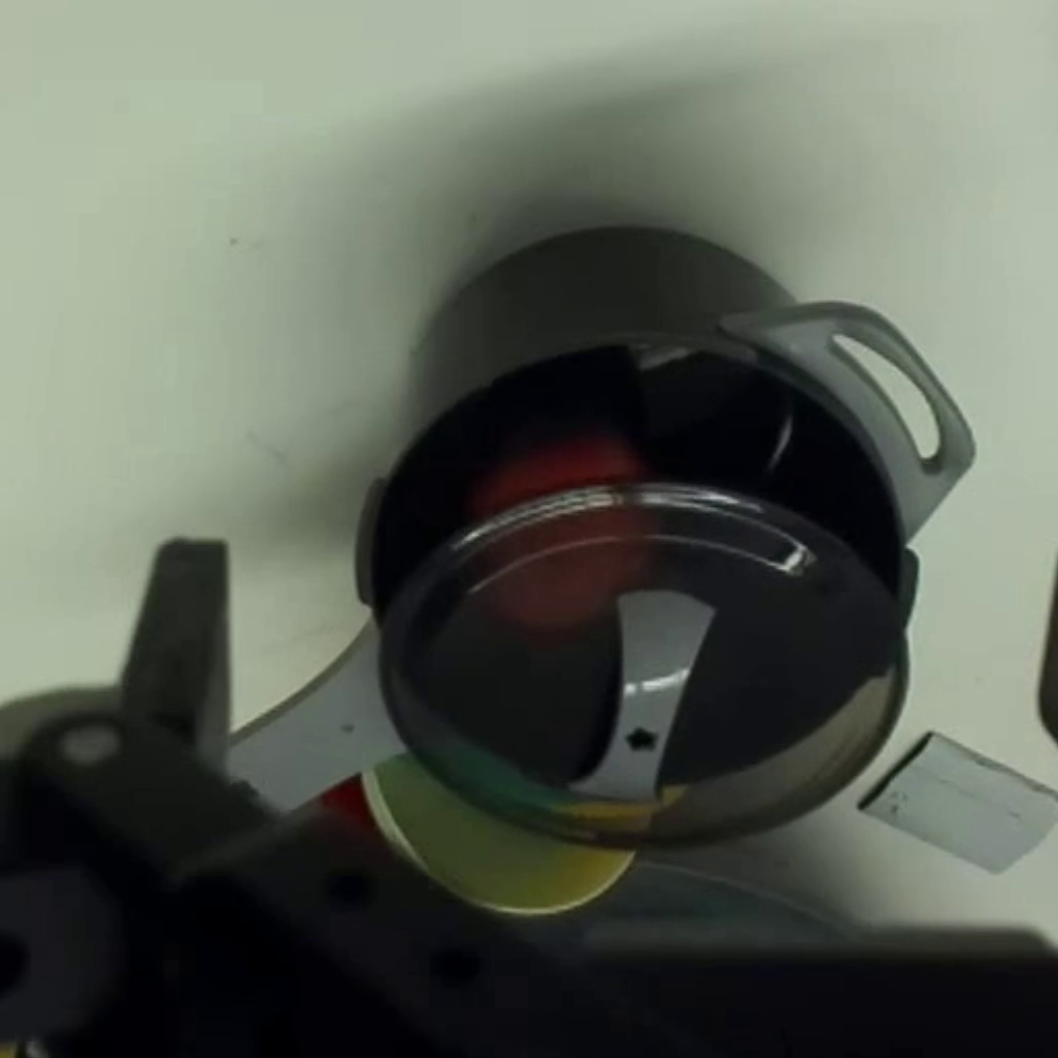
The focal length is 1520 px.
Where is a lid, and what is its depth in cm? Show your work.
Position in the image: (647, 647)
Edges: (383, 675), (906, 653)
Size in pixels = √((906 - 383)² + (675 - 653)²) = 523 px
True size ≈ 11.2 cm
Distance = focal length · true size / size in pixels = 1520 · 11.2 / 523 = 32.6 cm
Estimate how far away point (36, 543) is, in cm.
44.1
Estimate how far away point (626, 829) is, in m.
0.36
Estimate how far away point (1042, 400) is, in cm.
40.1
